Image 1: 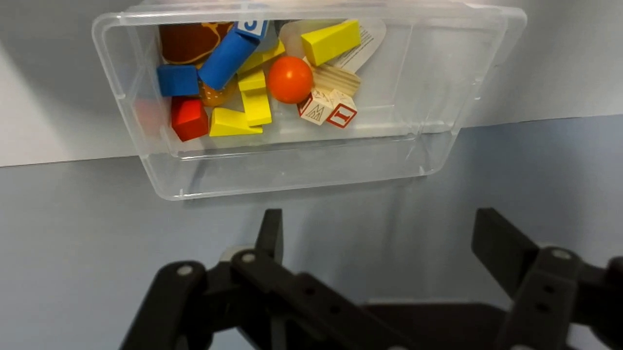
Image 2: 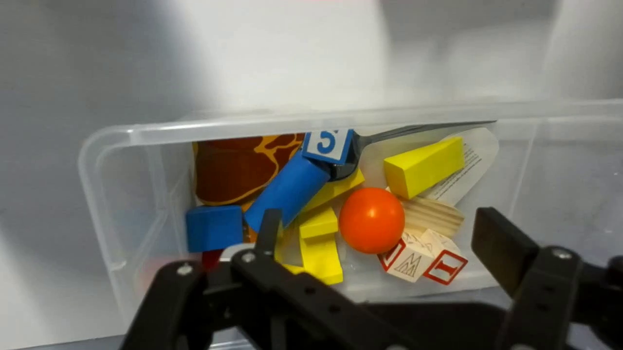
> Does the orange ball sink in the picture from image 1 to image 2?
Yes
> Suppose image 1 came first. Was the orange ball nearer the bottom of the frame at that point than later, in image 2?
No
